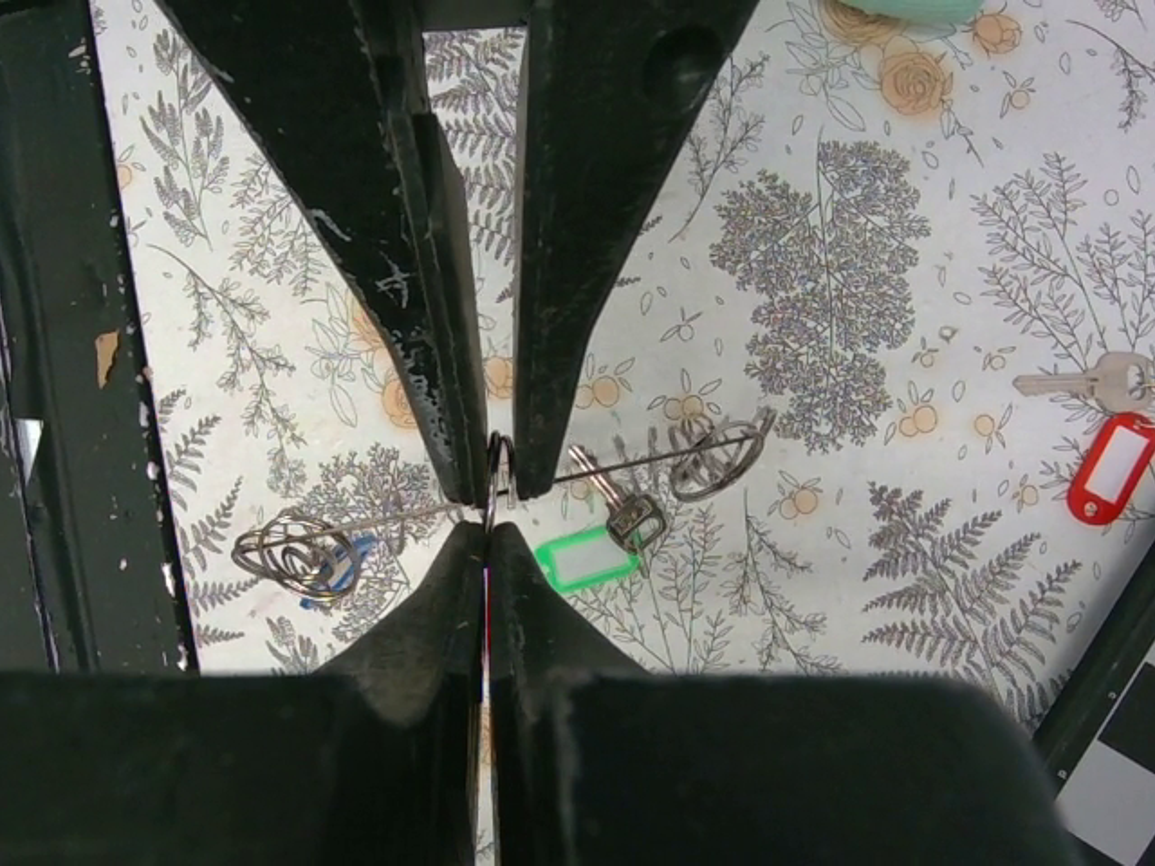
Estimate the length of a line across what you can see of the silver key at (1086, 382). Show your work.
True size ≈ 4.6 cm
Endpoints: (1013, 382), (1130, 382)
Apparent size = 1130 - 1013 = 117 px
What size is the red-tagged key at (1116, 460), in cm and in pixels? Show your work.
True size ≈ 4.9 cm
Endpoints: (1083, 522), (1141, 416)
Apparent size = √((1141 - 1083)² + (522 - 416)²) = 121 px
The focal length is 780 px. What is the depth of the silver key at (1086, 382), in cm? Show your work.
Depth = focal length × true size / apparent size = 780 × 4.6 / 117 = 30.7 cm
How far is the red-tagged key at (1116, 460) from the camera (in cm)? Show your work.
Depth = focal length × true size / apparent size = 780 × 4.9 / 121 = 31.6 cm
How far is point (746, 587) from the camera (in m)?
0.327
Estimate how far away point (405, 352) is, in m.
0.108
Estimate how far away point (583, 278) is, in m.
0.097
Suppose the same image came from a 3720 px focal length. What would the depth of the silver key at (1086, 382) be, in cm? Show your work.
Depth = focal length × true size / apparent size = 3720 × 4.6 / 117 = 146.3 cm
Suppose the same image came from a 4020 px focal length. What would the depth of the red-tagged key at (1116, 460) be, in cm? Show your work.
Depth = focal length × true size / apparent size = 4020 × 4.9 / 121 = 162.8 cm
